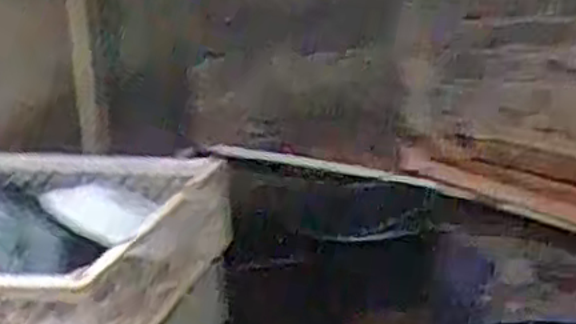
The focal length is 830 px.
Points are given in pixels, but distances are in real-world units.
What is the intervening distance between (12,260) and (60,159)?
0.936 feet

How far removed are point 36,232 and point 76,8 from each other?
0.739 meters

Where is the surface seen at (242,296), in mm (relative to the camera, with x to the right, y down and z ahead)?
(-65, 189, 1168)

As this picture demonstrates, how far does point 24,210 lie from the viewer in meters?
1.042

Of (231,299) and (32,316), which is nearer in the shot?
(32,316)

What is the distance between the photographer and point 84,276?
0.847 m

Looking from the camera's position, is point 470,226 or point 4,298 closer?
point 4,298

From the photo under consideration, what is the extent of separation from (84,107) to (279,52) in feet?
1.667

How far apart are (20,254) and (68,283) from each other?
171 mm

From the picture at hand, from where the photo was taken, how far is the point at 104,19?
64.53 inches

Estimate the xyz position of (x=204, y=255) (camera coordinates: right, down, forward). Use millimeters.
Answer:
(-113, 127, 1123)

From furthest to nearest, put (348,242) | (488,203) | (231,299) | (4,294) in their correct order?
(488,203)
(348,242)
(231,299)
(4,294)

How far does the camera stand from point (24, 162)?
1231mm

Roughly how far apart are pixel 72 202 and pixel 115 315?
226 mm

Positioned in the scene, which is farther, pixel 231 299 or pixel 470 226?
pixel 470 226

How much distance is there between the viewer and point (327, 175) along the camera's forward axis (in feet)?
7.066

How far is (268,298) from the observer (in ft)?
3.899

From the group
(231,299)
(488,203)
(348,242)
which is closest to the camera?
(231,299)

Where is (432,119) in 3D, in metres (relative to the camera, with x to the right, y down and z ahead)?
(0.347, -0.103, 2.028)

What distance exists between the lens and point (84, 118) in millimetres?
2002

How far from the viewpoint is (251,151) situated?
2273 mm

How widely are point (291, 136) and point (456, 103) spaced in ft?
1.533

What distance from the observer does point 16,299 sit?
0.866 metres
